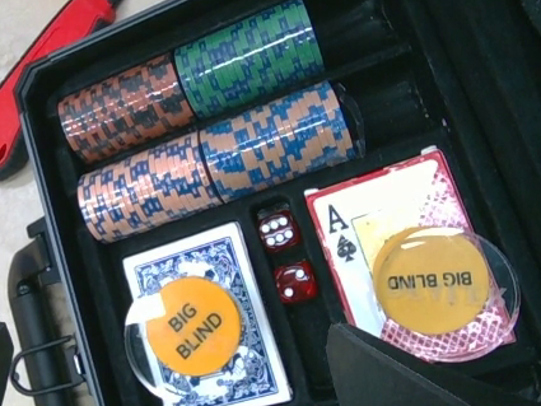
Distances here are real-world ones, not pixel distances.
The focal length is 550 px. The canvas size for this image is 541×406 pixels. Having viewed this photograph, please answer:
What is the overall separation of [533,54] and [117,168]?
0.191 metres

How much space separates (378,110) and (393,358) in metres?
0.198

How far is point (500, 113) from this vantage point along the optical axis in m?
0.238

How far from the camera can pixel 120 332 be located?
0.892ft

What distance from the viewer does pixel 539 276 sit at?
0.814ft

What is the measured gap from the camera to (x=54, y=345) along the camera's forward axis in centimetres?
29.2

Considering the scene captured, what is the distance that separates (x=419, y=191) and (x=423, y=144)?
23 millimetres

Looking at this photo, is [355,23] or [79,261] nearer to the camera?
[79,261]

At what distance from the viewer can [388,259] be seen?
0.264 metres

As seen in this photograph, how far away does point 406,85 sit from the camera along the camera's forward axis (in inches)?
11.52

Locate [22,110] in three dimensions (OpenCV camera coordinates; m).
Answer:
(-0.132, -0.049, 0.276)

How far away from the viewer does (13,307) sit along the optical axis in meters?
0.304

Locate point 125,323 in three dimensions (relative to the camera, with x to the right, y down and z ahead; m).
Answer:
(-0.074, 0.062, 0.274)

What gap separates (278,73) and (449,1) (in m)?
0.079

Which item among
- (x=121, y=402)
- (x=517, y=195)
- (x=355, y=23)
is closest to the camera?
(x=517, y=195)

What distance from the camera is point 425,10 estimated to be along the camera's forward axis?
26.1cm

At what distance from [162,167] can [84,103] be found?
5.6cm

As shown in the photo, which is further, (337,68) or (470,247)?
(337,68)

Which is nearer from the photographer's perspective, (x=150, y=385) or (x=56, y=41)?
(x=150, y=385)

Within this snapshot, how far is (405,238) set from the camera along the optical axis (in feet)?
0.867

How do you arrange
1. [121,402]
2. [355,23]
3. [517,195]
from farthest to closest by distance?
1. [355,23]
2. [121,402]
3. [517,195]

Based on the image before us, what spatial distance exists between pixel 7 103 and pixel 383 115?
217 millimetres

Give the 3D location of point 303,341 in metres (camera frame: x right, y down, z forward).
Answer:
(0.015, 0.071, 0.291)
